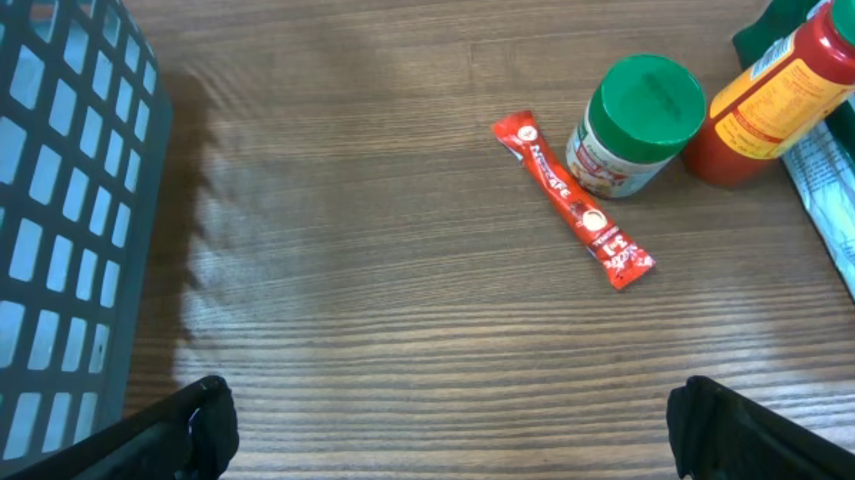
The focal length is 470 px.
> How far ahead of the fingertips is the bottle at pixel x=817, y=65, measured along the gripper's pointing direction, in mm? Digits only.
192
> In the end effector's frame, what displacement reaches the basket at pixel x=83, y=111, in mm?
left by 197 / up by 25 / forward by 174
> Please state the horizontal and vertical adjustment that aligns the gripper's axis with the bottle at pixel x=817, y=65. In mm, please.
right by 192 / up by 46
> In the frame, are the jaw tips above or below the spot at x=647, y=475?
above
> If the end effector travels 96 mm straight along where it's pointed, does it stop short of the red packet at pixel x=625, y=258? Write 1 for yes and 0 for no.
1
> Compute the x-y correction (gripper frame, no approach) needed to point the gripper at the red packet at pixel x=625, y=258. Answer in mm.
right by 116 / down by 84
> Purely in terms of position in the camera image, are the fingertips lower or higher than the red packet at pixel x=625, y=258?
lower
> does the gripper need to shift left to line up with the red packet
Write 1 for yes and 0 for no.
0
